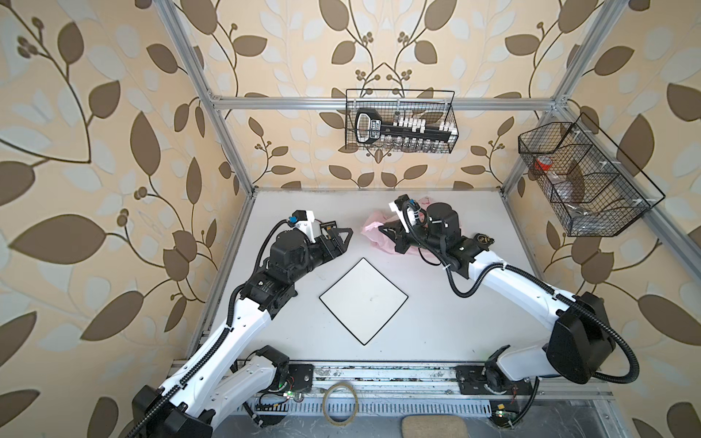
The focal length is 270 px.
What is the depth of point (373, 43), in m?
0.812
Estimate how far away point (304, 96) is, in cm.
93.3
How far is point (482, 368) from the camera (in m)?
0.765
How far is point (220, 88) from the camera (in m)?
0.922
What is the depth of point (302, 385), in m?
0.746
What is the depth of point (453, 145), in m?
0.878
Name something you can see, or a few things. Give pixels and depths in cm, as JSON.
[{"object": "black wire back basket", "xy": [381, 121], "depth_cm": 84.0}, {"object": "black wire side basket", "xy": [594, 189], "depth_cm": 74.3}]
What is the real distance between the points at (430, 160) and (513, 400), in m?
0.854
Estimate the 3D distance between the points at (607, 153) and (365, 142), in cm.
69.0
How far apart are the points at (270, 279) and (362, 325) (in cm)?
40.7
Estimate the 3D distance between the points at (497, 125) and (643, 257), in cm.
59.8
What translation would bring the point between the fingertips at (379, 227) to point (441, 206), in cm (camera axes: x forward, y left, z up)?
-14.5, -13.7, 5.4
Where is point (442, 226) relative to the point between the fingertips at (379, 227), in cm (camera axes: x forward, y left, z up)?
-16.9, -13.2, 0.8
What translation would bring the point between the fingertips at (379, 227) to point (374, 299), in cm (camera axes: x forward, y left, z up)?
12.5, 0.6, -24.5
